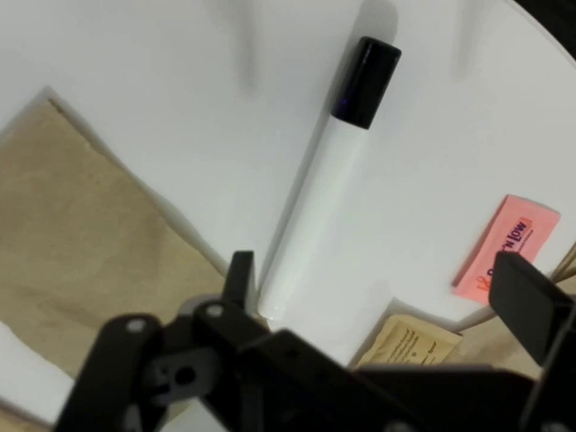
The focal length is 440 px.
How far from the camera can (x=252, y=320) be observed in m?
0.11

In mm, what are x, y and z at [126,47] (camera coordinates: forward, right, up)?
(181, -66, 69)

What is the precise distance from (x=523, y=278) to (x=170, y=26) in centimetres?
16.1

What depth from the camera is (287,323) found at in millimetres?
239

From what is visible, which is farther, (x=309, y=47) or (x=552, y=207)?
(x=552, y=207)

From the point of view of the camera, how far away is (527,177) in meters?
0.22

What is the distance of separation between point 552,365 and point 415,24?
15.1 centimetres

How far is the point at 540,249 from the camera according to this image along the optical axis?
0.24 m

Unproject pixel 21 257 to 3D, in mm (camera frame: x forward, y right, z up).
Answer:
(209, -126, -20)

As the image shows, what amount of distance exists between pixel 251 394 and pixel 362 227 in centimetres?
13.9

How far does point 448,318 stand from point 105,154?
199 mm

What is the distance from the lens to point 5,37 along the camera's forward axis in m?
0.17

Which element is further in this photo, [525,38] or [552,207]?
[552,207]

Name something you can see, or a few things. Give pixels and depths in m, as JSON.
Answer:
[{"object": "sugar packet", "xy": [411, 341], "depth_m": 0.247}]

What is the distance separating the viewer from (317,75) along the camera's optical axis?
0.632ft

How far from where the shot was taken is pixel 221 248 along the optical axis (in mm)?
219

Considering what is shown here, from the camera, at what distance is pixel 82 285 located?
21.8 cm

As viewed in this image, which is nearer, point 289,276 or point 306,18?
point 306,18
